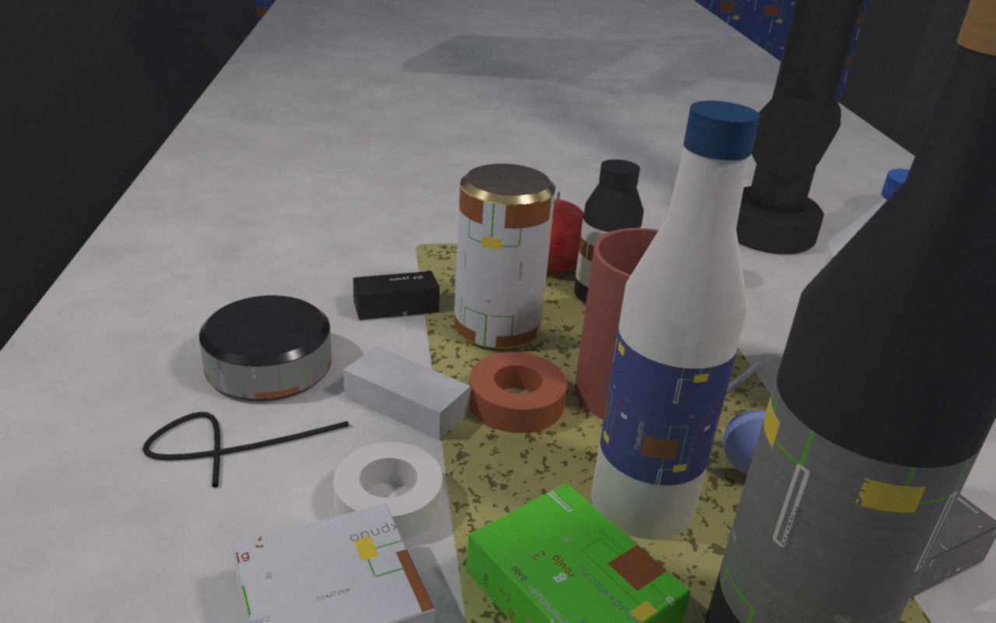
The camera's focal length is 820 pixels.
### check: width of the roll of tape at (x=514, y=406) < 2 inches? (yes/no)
No.

